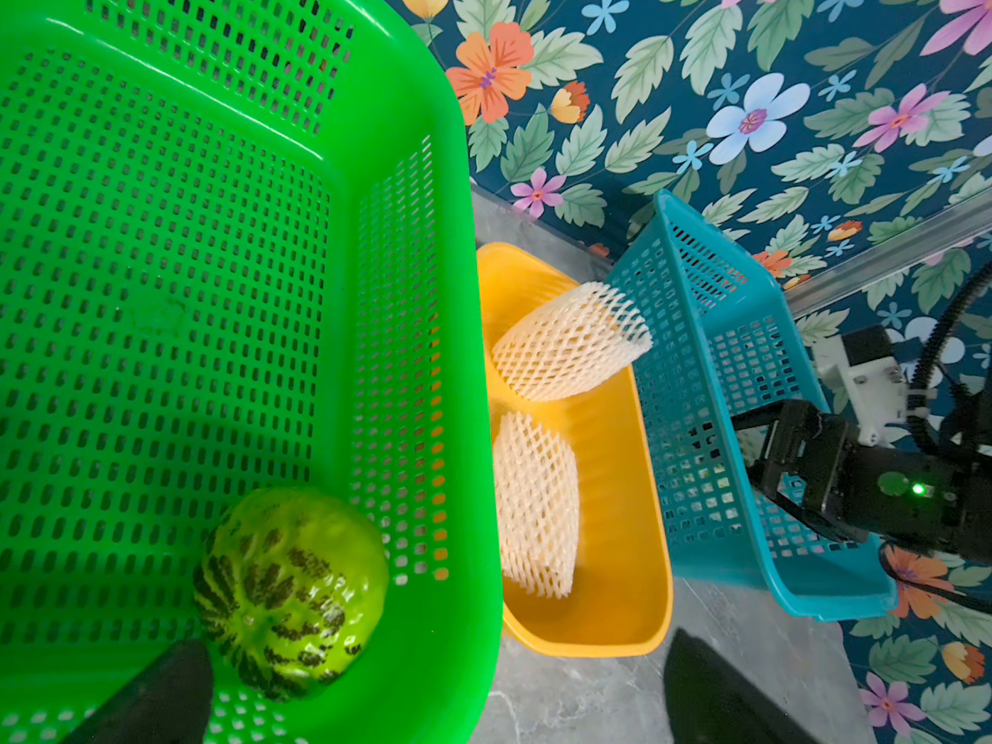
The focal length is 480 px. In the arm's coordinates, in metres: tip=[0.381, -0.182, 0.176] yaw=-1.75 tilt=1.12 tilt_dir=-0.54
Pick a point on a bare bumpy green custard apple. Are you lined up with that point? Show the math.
Bare bumpy green custard apple: at (290, 592)
Going straight down, the gripper lands at: (283, 676)
Error right in the picture ≈ -0.004 m
Error up in the picture ≈ 0.024 m
Picture right, in the arm's axes = (cos(yaw), sin(yaw)) = (cos(-1.75), sin(-1.75)) = (-0.178, -0.984)
Picture up, in the arm's axes = (-sin(yaw), cos(yaw)) = (0.984, -0.178)
Move = error right · picture right + error up · picture up = -0.004 · (-0.178, -0.984) + 0.024 · (0.984, -0.178) = (0.024, 0.000) m
New position = tip + move = (0.381, -0.182) + (0.024, 0.000) = (0.405, -0.182) m
Length of the move = √(0.024² + 0.000²) = 0.024 m
Lined up (within 0.02 m)? 0.024 ≥ 0.02, so no
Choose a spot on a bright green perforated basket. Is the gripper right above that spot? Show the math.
Bright green perforated basket: at (83, 258)
Going straight down, the gripper lands at: (283, 676)
Error right in the picture ≈ -0.107 m
Error up in the picture ≈ 0.166 m
Picture right, in the arm's axes = (cos(yaw), sin(yaw)) = (cos(-1.75), sin(-1.75)) = (-0.178, -0.984)
Picture up, in the arm's axes = (-sin(yaw), cos(yaw)) = (0.984, -0.178)
Move = error right · picture right + error up · picture up = -0.107 · (-0.178, -0.984) + 0.166 · (0.984, -0.178) = (0.182, 0.076) m
New position = tip + move = (0.381, -0.182) + (0.182, 0.076) = (0.563, -0.106) m
Length of the move = √(0.182² + 0.076²) = 0.197 m
Lined up (within 0.02 m)? 0.197 ≥ 0.02, so no
